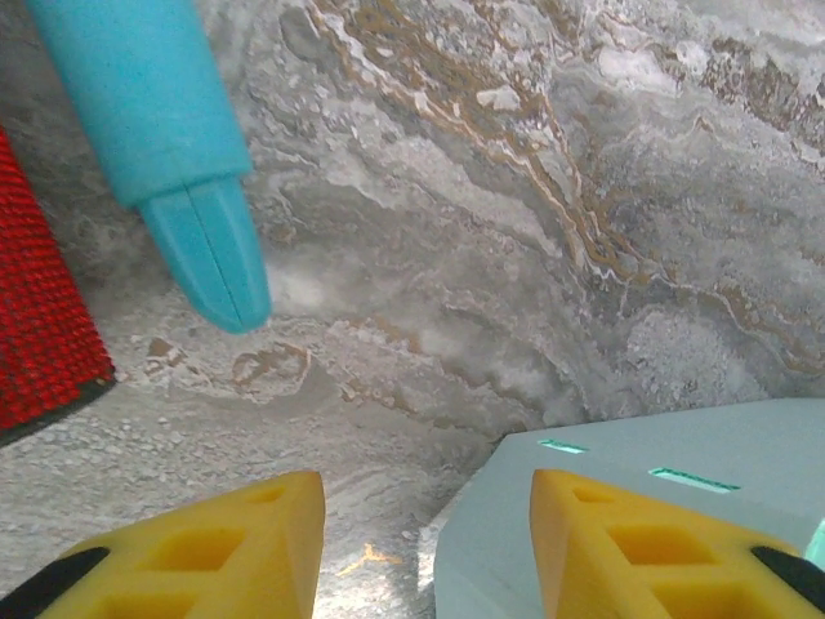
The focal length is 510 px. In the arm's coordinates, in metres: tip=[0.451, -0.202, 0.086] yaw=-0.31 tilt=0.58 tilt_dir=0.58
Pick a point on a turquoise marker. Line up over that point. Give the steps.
Turquoise marker: pixel (133, 61)
Where the gripper would land: (342, 424)
Offset right in the image ≈ -0.052 m
Offset up in the image ≈ 0.086 m
Image right, in the arm's axes = (cos(yaw), sin(yaw)) = (cos(-0.31), sin(-0.31)) = (0.952, -0.305)
Image up, in the arm's axes = (-sin(yaw), cos(yaw)) = (0.305, 0.952)
Move = offset right * image right + offset up * image up = -0.052 * (0.952, -0.305) + 0.086 * (0.305, 0.952) = (-0.023, 0.098) m
New position = tip + move = (0.451, -0.202) + (-0.023, 0.098) = (0.428, -0.104) m
Length of the move = sqrt((-0.023)^2 + 0.098^2) = 0.101 m
Lined up to begin with (within 0.02 m)? 0.101 >= 0.02, so no
